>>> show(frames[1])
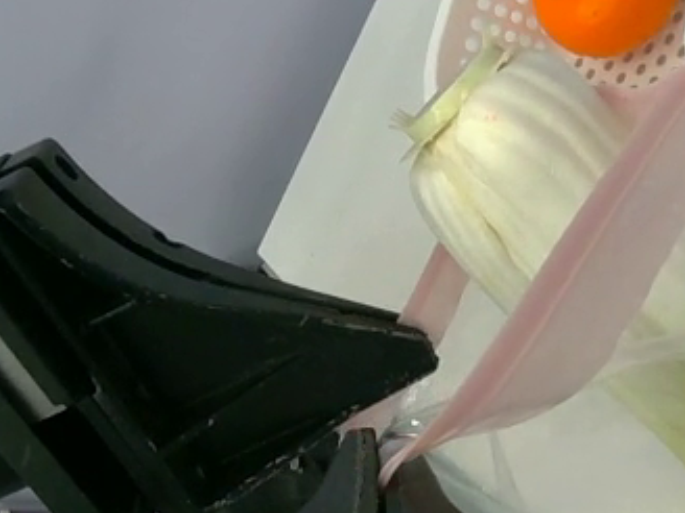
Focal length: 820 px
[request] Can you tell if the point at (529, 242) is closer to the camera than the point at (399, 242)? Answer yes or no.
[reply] yes
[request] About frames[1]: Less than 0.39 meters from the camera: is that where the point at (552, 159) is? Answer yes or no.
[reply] yes
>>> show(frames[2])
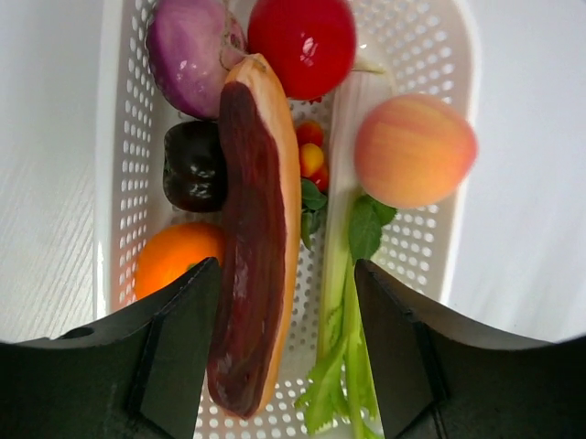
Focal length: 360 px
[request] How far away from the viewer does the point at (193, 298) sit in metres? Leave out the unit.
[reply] 0.108
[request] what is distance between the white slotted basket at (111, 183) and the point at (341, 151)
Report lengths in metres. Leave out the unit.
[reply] 0.159
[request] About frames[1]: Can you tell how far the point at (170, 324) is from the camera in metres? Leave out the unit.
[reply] 0.204
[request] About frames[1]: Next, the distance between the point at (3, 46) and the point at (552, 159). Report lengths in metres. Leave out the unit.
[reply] 0.488
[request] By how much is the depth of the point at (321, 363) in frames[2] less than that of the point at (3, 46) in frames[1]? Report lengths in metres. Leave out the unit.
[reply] 0.289
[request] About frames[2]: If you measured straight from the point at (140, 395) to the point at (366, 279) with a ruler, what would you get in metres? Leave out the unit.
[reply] 0.084
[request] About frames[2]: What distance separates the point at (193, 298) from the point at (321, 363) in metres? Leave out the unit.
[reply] 0.207
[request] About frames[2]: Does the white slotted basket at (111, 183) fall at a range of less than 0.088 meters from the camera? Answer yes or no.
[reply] no
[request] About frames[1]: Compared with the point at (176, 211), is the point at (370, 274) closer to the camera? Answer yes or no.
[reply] yes
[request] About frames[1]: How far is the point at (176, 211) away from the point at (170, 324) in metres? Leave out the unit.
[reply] 0.516
